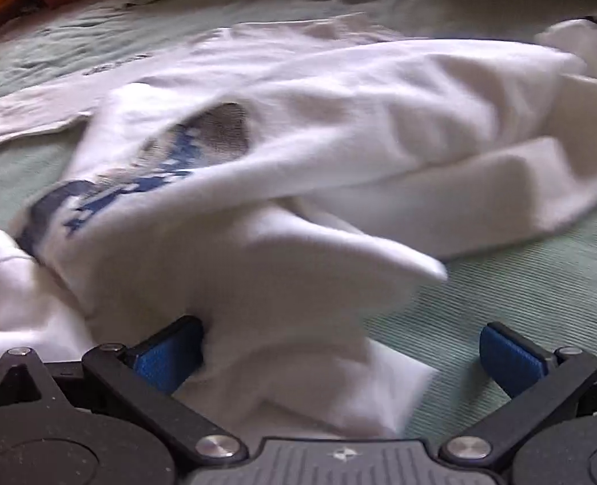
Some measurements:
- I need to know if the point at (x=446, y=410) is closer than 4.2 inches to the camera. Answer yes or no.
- no
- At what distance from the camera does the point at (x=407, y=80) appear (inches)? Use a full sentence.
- The point at (x=407, y=80) lies at roughly 6.1 inches from the camera.
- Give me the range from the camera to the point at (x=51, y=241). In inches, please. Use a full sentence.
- The image puts the point at (x=51, y=241) at a depth of 4.7 inches.
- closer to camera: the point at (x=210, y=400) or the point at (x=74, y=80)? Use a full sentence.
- In the comparison between the point at (x=210, y=400) and the point at (x=74, y=80), the closer to the camera is the point at (x=210, y=400).
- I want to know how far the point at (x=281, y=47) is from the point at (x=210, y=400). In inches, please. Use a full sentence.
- The vector from the point at (x=281, y=47) to the point at (x=210, y=400) has a length of 12.0 inches.
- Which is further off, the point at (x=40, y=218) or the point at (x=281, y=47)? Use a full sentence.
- Given the point at (x=40, y=218) and the point at (x=281, y=47), the farther one from the lens is the point at (x=281, y=47).
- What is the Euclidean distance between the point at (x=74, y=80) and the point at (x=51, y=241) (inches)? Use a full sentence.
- The distance separating the point at (x=74, y=80) and the point at (x=51, y=241) is roughly 15.4 inches.
